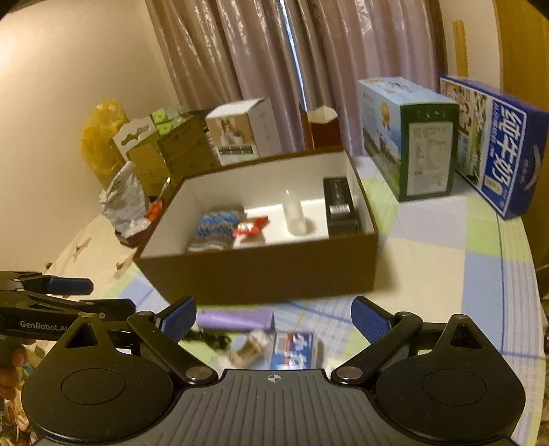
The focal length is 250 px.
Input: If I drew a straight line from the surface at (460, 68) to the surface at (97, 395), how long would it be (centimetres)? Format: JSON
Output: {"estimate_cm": 105.9}
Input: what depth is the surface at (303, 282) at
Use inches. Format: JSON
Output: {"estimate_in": 13.2}
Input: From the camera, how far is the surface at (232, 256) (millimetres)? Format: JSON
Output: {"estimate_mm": 309}
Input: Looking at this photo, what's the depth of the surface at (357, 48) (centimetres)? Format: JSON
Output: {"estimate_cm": 100.0}
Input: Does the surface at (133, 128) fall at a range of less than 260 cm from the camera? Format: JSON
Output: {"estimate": true}
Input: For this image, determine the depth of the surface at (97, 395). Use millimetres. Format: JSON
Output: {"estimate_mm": 40}
